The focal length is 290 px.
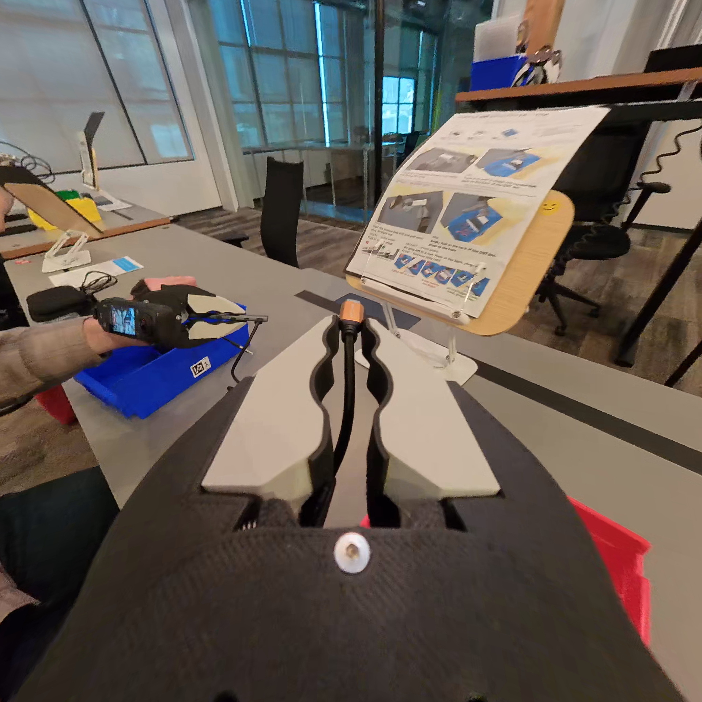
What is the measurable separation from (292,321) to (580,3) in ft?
13.101

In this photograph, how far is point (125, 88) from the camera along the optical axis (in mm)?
3841

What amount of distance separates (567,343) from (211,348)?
196.5cm

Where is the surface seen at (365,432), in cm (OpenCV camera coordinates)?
(2.5, 13.7, 49.5)

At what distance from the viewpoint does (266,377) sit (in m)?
0.095

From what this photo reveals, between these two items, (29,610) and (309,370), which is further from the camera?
(29,610)

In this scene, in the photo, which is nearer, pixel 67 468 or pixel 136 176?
pixel 67 468

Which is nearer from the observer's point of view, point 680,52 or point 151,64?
point 680,52

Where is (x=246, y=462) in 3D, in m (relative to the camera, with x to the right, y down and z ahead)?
(-0.024, 0.026, 0.068)

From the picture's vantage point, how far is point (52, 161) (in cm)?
359.9

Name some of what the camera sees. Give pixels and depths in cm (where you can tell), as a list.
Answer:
- usb-c cable [348,380]
- red bin [615,562]: 28.2 cm
- hub [256,318]: 47.9 cm
- blue bin [159,376]: 53.2 cm
- tilted wooden stand [532,273]: 42.0 cm
- instruction sheet [467,197]: 49.4 cm

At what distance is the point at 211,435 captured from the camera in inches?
2.94

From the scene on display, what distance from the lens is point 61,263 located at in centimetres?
126.6

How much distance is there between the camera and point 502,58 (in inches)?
49.89

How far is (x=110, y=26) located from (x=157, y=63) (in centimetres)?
50.8

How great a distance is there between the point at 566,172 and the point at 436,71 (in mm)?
3847

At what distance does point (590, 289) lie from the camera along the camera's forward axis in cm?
230.4

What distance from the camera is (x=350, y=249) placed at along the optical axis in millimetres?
3292
